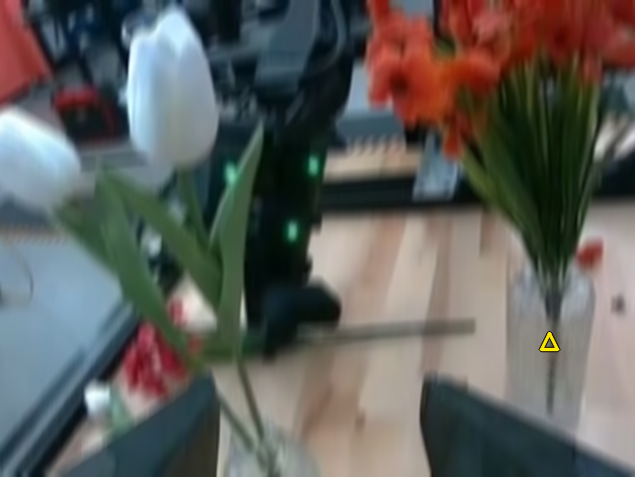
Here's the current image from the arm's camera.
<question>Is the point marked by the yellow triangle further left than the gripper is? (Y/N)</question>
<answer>N</answer>
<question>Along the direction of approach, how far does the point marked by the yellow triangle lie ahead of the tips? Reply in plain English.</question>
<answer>To be level with the point marked by the yellow triangle, the gripper must still advance 0.232 metres.</answer>
